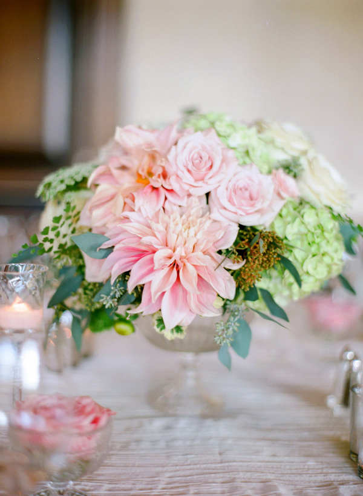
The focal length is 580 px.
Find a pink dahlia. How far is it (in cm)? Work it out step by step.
Location: (173, 261)
Edge pixels: (107, 233), (235, 286)
Size in the image = √((235 − 107)² + (286 − 233)²) = 139 px
Real size ≈ 14.8 cm
Distance = focal length × real size ÷ size in the image = 580 × 14.8 ÷ 139 = 61.8 cm
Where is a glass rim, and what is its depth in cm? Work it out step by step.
Location: (59, 432)
Edge pixels: (9, 428), (111, 423)
Size in the image = √((111 − 9)² + (428 − 423)²) = 102 px
Real size ≈ 9.3 cm
Distance = focal length × real size ÷ size in the image = 580 × 9.3 ÷ 102 = 52.9 cm
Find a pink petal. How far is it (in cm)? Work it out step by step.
Location: (174, 306)
Edge pixels: (169, 329), (178, 280)
Size in the image = √((178 − 169)² + (329 − 280)²) = 50 px
Real size ≈ 5.4 cm
Distance = focal length × real size ÷ size in the image = 580 × 5.4 ÷ 50 = 62.6 cm
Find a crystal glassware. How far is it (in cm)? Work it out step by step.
Location: (188, 369)
Edge pixels: (188, 414), (193, 320)
Size in the image = √((193 − 188)² + (414 − 320)²) = 94 px
Real size ≈ 12.6 cm
Distance = focal length × real size ÷ size in the image = 580 × 12.6 ÷ 94 = 77.7 cm
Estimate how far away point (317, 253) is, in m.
0.709
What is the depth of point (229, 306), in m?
0.688
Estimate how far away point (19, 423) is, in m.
0.531
